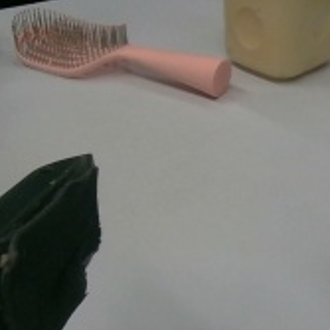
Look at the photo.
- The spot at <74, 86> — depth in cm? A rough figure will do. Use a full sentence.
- Measured from the camera, the spot at <74, 86> is 38 centimeters away.
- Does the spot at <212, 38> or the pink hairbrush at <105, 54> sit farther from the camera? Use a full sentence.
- From the camera's viewpoint, the farther of the spot at <212, 38> and the pink hairbrush at <105, 54> is the spot at <212, 38>.
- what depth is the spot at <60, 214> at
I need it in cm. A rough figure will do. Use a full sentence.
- The picture puts the spot at <60, 214> at a depth of 8 centimeters.
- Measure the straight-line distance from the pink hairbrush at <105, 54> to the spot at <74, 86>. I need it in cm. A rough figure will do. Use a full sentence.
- The distance from the pink hairbrush at <105, 54> to the spot at <74, 86> is 4 centimeters.
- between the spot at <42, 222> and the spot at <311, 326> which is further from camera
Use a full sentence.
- Of the spot at <42, 222> and the spot at <311, 326>, the more remote from the camera is the spot at <311, 326>.
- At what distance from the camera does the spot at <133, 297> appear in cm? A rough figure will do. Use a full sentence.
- The z-distance from the camera to the spot at <133, 297> is 20 centimeters.
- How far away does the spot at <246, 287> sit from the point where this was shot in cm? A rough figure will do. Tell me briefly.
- The spot at <246, 287> is at a depth of 19 centimeters.
